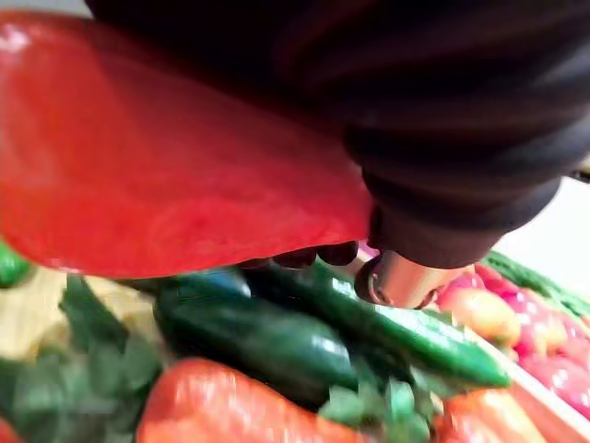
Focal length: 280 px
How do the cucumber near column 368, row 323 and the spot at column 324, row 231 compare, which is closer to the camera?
The spot at column 324, row 231.
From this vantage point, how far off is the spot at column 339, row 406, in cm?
14.4cm.
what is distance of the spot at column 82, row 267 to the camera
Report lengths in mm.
86mm.
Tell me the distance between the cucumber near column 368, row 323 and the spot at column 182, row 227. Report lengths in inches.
5.0in.
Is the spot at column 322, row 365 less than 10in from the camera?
Yes.
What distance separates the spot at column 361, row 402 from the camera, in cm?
15.1cm.
